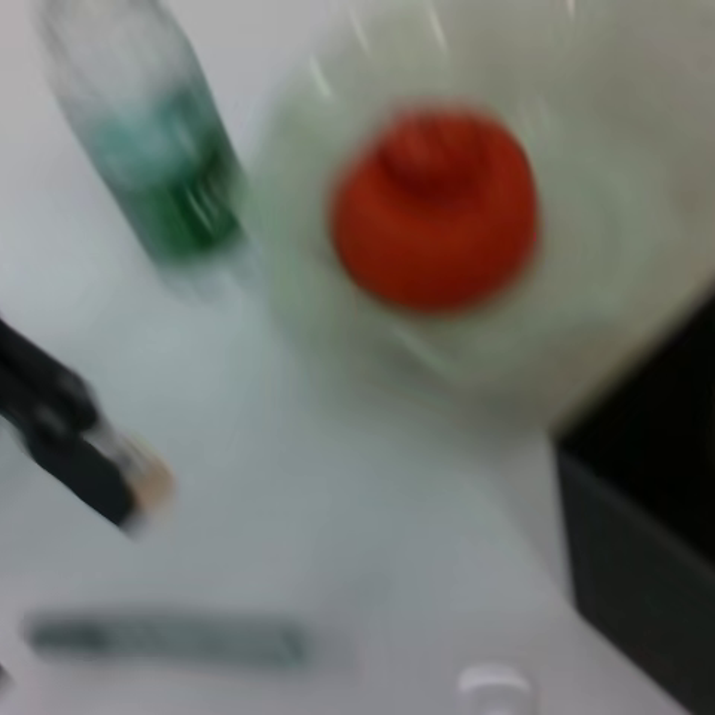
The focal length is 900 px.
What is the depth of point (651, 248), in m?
0.391
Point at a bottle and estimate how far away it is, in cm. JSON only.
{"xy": [128, 81], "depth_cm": 34.7}
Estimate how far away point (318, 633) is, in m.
0.341
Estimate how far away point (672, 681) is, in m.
0.275
